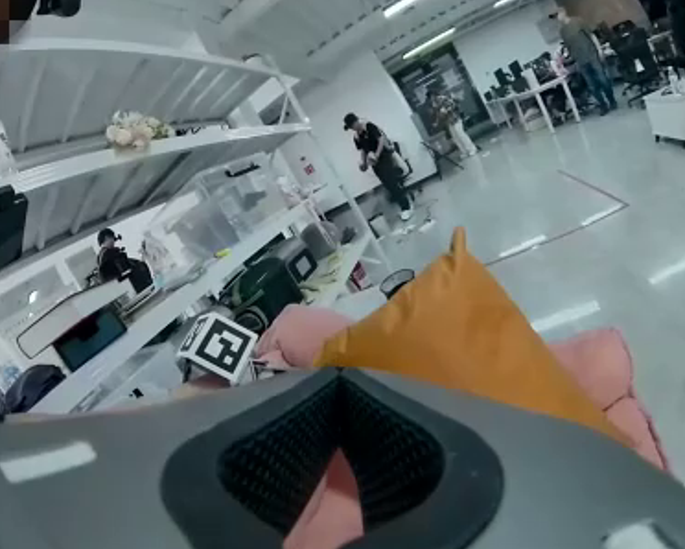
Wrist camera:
Seen from the camera, the point at <498, 207> lies at a depth of 2.4 metres.
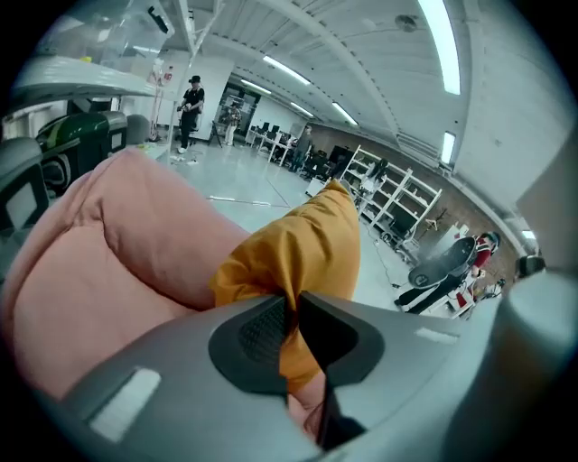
Seen from the camera, the point at <363, 235> lies at a depth of 2.8 metres.
